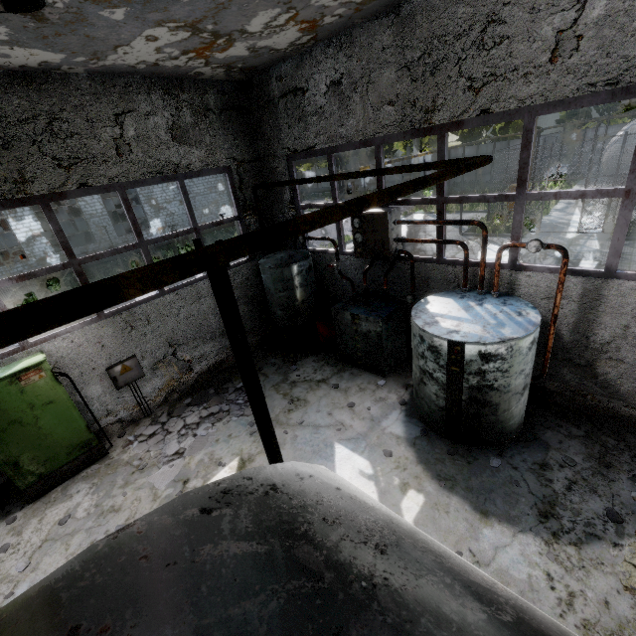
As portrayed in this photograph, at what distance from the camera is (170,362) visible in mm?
7938

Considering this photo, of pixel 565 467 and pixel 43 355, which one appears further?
pixel 43 355

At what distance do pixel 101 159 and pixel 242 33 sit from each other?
11.4ft

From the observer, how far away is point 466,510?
15.3 ft

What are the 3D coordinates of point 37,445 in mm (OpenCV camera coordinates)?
(-5204, 2367, 5895)

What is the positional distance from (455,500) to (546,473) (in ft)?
4.99

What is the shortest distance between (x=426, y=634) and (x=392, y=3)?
732 cm

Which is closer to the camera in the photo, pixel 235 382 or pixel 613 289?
pixel 613 289

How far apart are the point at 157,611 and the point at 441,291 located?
672cm

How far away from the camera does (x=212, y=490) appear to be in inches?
60.4

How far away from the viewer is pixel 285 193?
860 cm

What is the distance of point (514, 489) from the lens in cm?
483

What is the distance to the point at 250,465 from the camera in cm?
598

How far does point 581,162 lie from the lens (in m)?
28.3

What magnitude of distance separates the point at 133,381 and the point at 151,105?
19.5ft

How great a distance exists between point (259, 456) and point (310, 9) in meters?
7.51

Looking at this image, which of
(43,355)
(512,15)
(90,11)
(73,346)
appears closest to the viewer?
(90,11)

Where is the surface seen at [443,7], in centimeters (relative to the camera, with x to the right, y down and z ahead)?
(188, -465, 476)

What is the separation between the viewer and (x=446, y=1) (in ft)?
15.5

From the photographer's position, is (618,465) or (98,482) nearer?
(618,465)

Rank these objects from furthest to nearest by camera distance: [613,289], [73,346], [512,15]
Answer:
[73,346]
[613,289]
[512,15]

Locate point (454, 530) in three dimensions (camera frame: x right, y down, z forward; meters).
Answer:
(1.92, 2.97, 4.46)

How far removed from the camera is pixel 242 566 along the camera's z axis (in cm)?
117
